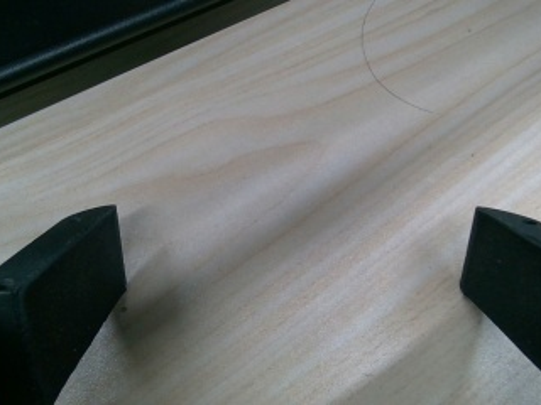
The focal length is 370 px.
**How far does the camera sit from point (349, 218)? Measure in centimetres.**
Maybe 15.7 cm.

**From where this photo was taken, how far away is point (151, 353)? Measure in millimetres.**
132 mm or so.

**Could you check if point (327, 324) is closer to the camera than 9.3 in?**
Yes.

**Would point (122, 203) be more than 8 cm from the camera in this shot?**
Yes.

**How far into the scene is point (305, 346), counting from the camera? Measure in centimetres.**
The depth is 13.4 cm.

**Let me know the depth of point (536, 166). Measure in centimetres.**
It's roughly 17.3 cm from the lens.

